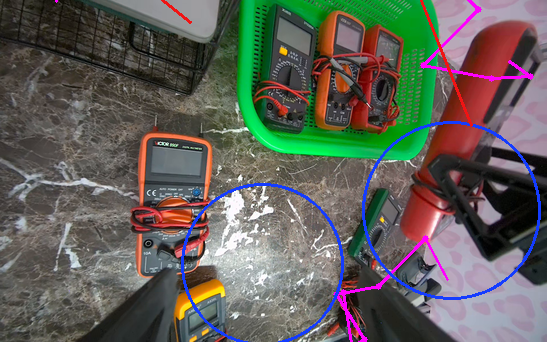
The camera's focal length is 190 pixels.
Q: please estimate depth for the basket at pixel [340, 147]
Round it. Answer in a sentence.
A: I'd estimate 27 cm.
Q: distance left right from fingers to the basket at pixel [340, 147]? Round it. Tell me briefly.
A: Probably 10 cm to the right.
